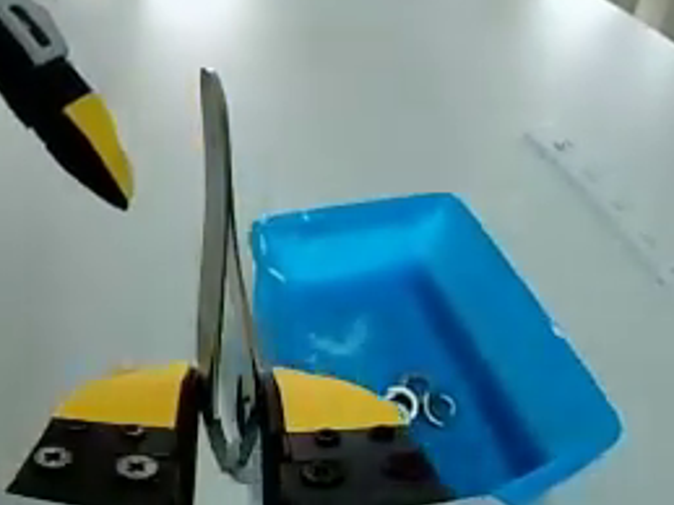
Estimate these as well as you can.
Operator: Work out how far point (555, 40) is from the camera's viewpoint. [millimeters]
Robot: Looks like 699 mm.
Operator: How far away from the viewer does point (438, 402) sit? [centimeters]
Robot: Depth: 26.7 cm.
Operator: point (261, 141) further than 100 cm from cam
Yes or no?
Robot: no
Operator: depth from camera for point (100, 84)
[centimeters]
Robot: About 41.6 cm from the camera.
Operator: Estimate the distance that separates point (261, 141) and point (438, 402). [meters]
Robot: Estimated: 0.232 m.
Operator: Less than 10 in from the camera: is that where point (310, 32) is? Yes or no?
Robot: no
